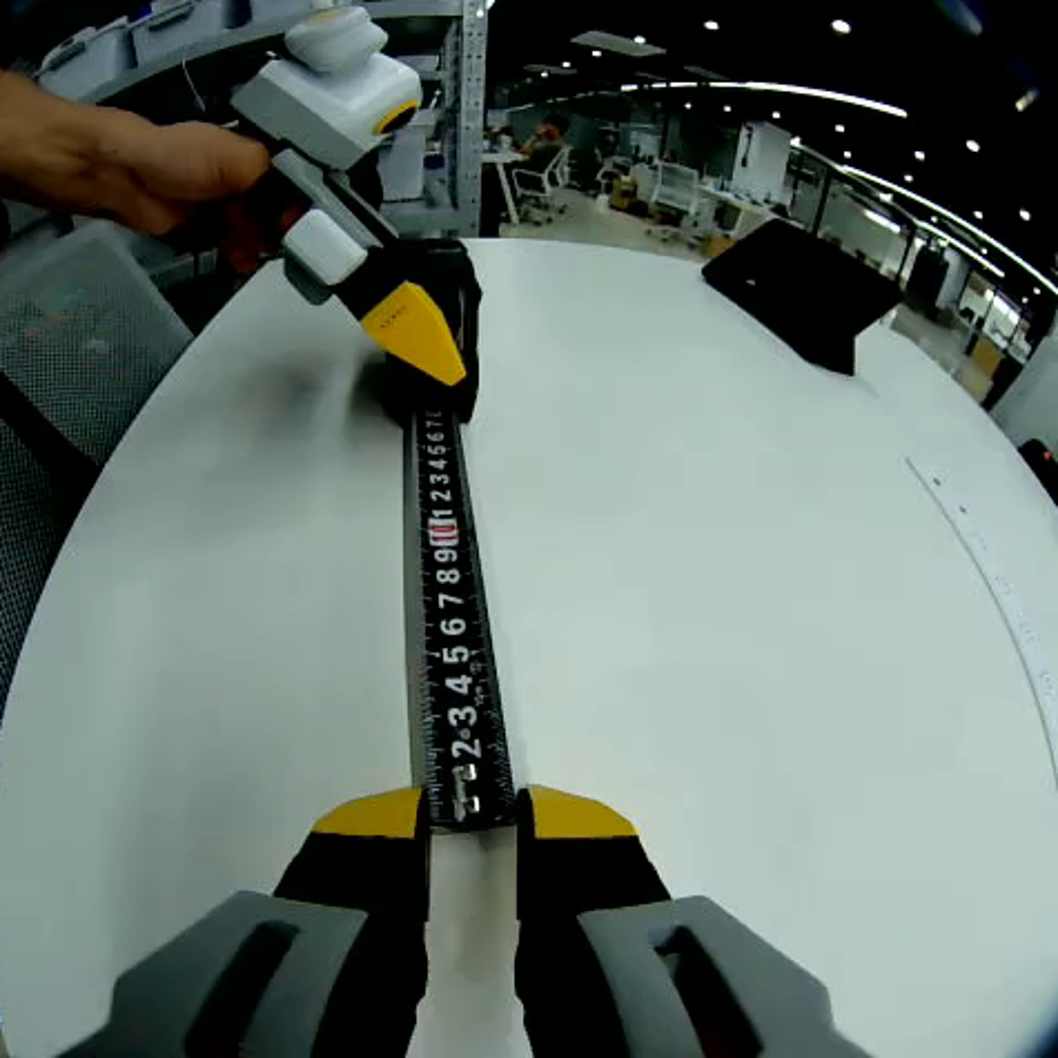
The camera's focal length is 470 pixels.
the tape measure at pixel column 466, row 778 width: 2.4 cm
range to the tape measure at pixel column 466, row 778: 11.2 cm
